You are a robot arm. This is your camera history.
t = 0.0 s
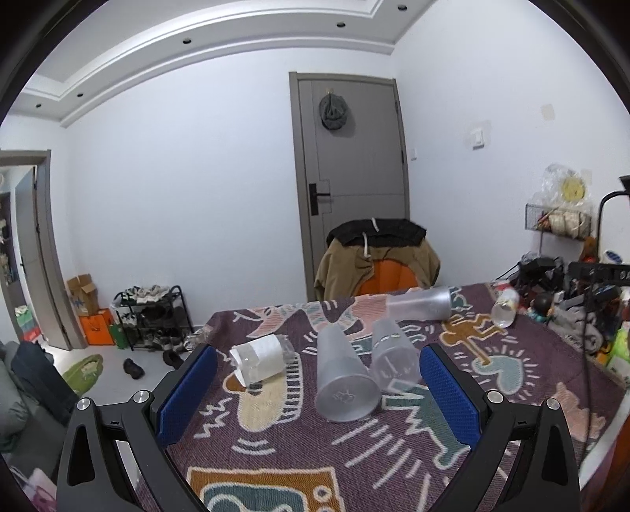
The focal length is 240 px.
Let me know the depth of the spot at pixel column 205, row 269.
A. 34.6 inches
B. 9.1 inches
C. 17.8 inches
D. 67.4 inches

D.

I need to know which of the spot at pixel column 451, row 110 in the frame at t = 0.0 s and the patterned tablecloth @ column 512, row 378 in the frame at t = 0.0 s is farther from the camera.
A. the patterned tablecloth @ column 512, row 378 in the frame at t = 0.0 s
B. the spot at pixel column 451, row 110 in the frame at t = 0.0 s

B.

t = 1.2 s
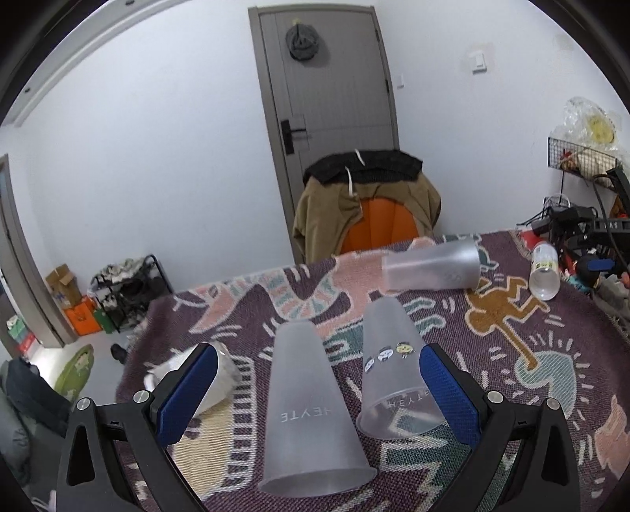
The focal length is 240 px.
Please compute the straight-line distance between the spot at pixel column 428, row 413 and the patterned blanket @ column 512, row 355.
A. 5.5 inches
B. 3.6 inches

A.

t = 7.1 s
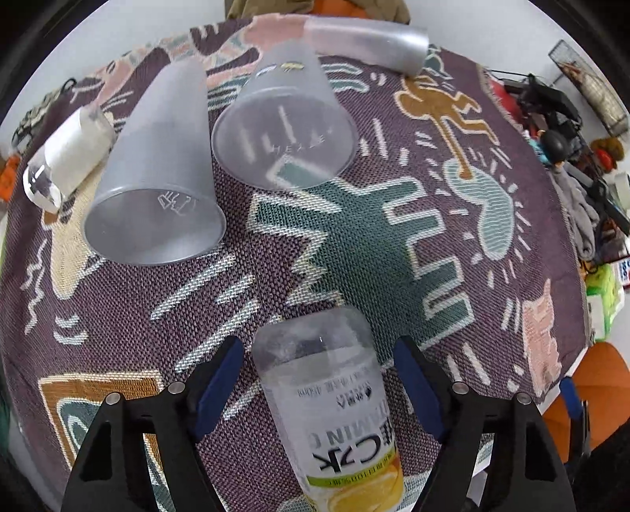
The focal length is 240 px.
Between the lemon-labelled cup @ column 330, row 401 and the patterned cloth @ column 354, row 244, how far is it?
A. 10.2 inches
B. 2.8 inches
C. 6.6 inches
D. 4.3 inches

D.

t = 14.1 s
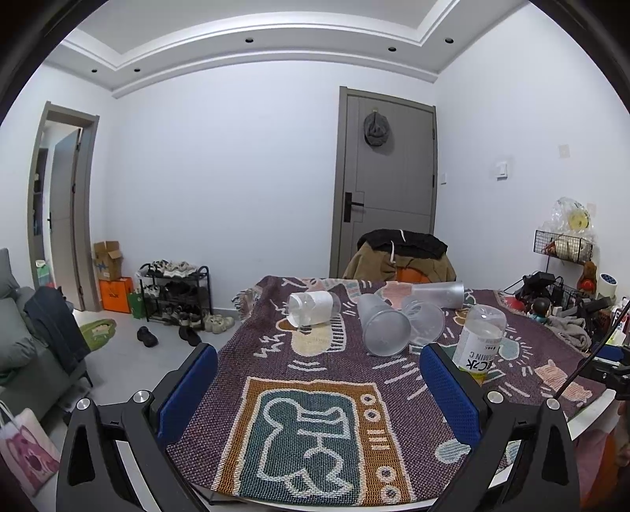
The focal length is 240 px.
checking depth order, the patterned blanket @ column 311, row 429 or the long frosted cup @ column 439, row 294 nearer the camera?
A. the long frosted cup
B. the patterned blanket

B.

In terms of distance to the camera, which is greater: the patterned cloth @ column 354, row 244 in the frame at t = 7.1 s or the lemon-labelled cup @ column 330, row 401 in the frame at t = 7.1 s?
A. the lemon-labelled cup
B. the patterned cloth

B.

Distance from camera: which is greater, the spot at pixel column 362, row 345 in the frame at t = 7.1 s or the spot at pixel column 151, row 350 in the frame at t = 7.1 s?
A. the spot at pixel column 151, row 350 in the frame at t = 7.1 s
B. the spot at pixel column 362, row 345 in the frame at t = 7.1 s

A.

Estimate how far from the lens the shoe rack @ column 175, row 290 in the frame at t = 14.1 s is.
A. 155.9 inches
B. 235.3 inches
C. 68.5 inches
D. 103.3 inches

C.

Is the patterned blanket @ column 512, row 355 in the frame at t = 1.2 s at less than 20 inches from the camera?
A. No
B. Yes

B.

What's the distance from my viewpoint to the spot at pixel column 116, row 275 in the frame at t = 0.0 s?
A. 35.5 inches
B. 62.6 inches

B.

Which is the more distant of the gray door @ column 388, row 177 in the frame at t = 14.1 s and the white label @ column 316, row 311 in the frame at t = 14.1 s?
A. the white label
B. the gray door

B.

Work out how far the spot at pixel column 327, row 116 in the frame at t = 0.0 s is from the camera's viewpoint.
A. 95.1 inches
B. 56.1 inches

B.

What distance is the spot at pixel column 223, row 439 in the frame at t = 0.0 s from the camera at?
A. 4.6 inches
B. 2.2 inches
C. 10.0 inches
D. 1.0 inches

C.

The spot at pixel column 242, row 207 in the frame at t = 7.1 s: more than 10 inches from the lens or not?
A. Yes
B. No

B.

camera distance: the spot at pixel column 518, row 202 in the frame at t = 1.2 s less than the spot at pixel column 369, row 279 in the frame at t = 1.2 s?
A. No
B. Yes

A.

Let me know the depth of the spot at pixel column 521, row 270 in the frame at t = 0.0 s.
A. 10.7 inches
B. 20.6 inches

B.

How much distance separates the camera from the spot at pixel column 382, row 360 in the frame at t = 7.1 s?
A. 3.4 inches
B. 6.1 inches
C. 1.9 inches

B.

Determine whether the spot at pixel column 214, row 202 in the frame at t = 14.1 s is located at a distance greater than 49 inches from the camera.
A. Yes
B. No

A.

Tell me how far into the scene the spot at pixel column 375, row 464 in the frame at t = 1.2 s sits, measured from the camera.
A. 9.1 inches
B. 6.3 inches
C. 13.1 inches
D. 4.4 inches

B.

